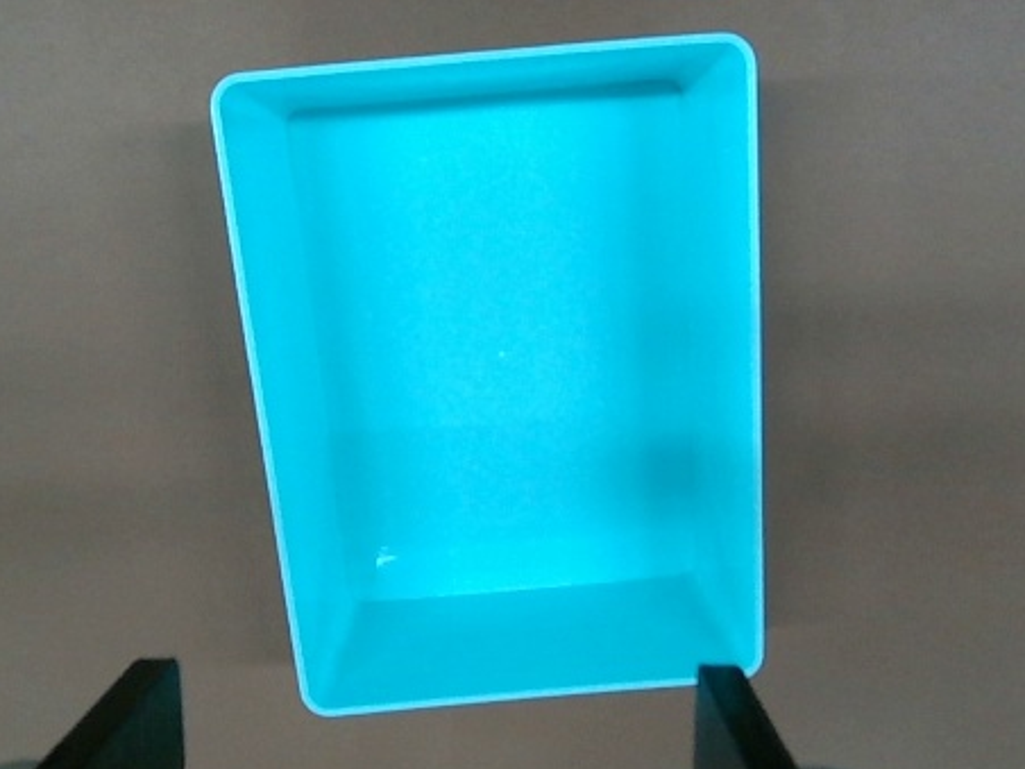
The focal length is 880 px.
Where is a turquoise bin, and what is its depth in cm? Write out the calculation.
Location: (749, 316)
Edge pixels: (256, 397), (759, 354)
Apparent span = √((759 − 256)² + (397 − 354)²) = 505 px
Real span ≈ 21.4 cm
Depth = focal length × real span ÷ apparent span = 880 × 21.4 ÷ 505 = 37.3 cm
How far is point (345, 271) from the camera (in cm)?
43.8
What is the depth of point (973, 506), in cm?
47.4
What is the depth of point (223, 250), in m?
0.44
